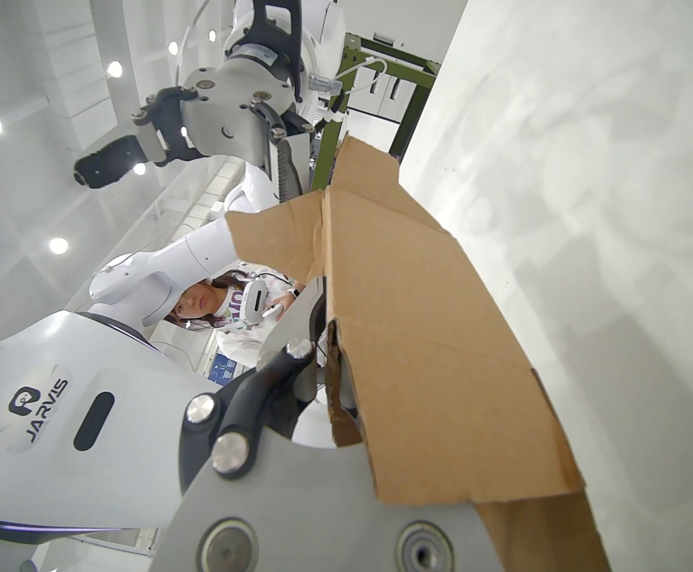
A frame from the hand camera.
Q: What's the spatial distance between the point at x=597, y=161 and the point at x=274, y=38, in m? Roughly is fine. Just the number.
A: 0.24
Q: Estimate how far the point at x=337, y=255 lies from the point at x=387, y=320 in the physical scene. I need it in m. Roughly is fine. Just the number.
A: 0.03
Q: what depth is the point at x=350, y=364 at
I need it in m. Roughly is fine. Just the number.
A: 0.06
